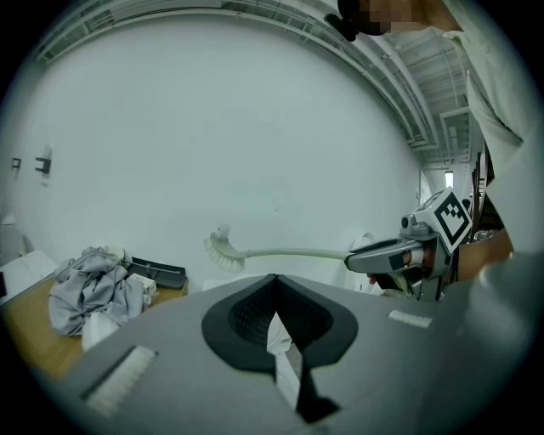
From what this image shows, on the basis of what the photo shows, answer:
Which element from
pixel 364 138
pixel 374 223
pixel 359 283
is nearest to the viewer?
pixel 359 283

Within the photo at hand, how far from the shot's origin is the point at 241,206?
525 mm

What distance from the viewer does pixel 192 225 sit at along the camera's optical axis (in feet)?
1.515

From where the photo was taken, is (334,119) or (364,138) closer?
(334,119)

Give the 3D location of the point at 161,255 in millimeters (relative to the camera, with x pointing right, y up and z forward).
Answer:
(-469, -168, 420)

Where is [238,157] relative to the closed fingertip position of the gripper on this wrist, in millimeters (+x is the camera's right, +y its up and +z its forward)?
(-156, 294, 390)

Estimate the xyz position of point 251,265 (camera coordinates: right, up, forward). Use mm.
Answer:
(-105, -233, 564)

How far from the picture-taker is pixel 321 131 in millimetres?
630

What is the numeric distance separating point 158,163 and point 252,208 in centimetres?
43.4

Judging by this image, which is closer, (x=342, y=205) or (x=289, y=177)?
(x=289, y=177)

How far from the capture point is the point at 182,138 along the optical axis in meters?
0.410

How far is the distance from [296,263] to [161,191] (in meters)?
0.699

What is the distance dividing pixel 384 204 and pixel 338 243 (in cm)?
65.6

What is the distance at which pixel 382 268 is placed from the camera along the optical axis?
132 millimetres

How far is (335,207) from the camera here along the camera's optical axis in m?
0.703

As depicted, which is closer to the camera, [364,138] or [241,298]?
[241,298]

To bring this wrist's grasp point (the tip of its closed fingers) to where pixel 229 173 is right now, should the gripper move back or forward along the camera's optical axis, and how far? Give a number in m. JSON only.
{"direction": "forward", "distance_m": 0.384}

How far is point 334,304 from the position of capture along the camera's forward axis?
61 mm

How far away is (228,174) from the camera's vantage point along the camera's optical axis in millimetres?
493

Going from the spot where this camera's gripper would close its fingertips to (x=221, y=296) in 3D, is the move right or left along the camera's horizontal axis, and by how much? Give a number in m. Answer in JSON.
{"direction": "left", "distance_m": 0.041}

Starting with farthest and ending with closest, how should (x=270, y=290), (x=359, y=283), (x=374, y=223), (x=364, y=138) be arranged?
(x=374, y=223)
(x=364, y=138)
(x=359, y=283)
(x=270, y=290)

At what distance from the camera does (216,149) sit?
465 millimetres

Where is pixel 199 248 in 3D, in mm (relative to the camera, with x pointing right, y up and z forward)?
(-308, -138, 478)

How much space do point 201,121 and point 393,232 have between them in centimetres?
174.9

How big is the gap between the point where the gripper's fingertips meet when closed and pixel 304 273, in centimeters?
64.4

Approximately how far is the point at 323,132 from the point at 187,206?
784 mm

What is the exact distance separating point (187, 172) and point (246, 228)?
33.5cm
